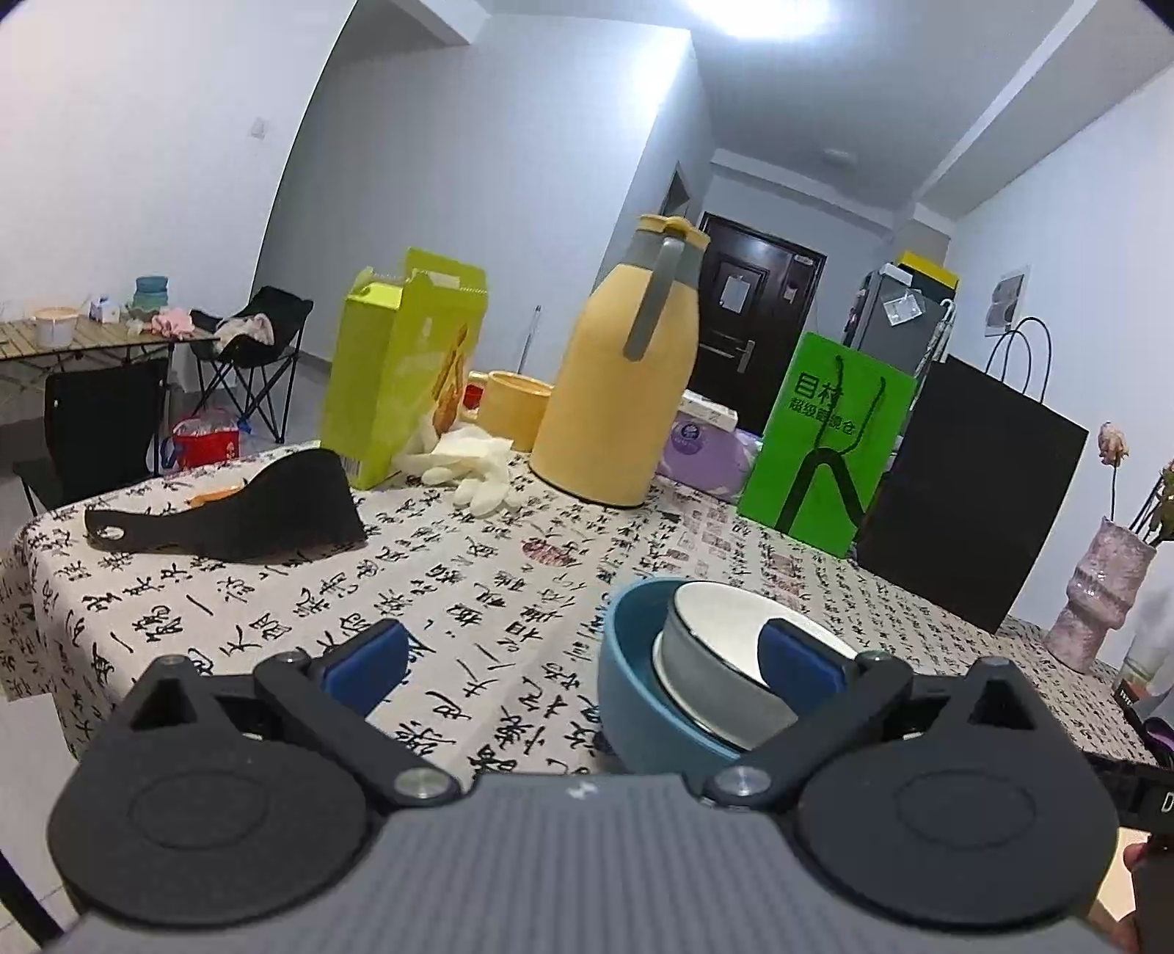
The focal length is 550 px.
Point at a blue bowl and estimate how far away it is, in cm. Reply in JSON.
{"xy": [632, 683], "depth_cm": 20.8}
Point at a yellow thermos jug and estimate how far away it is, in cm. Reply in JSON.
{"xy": [624, 375], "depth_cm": 56.0}
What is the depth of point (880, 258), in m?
4.132
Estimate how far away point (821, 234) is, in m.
4.431
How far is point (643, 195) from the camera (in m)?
3.031
